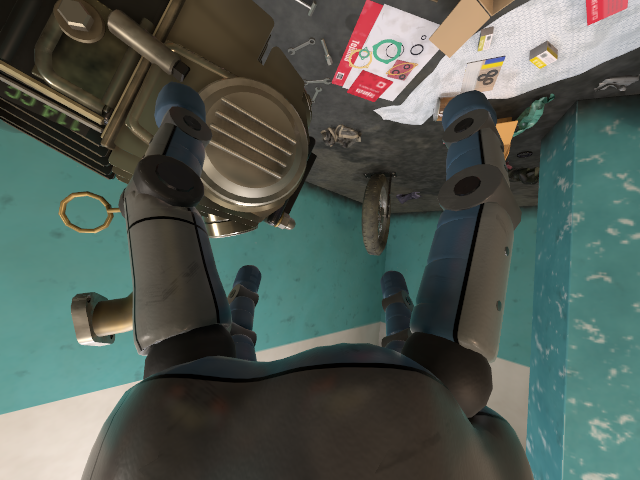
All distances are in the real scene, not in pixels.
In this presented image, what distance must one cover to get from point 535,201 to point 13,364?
3477mm

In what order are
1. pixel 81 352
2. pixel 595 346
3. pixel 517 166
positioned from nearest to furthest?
pixel 595 346 → pixel 81 352 → pixel 517 166

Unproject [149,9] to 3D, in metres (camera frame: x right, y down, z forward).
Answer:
(-0.099, -0.133, 0.138)

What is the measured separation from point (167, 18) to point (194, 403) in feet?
0.65

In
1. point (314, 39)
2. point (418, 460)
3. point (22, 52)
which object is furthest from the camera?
point (314, 39)

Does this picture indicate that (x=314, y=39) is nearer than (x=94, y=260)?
Yes

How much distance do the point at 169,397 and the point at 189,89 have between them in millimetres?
94

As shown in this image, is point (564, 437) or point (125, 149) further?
point (564, 437)

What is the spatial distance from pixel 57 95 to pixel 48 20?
3.6 centimetres

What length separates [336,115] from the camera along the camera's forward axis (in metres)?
1.10

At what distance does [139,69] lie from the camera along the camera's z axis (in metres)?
0.14

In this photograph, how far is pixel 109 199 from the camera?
123.1cm

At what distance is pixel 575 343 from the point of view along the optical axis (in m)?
0.80

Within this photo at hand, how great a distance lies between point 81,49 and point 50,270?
1.49 m

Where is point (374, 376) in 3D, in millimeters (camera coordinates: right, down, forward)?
(7, 17, 30)

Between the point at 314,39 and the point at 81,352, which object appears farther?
the point at 81,352

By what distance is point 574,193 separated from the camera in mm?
835

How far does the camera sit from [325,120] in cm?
115.2

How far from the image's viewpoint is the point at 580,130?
0.84 m

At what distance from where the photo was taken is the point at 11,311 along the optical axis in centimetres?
102.1

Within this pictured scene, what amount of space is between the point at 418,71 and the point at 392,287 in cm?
92.9

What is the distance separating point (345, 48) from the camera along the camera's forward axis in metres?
0.74

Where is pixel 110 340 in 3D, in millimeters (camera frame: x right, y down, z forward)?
(-174, 84, 199)
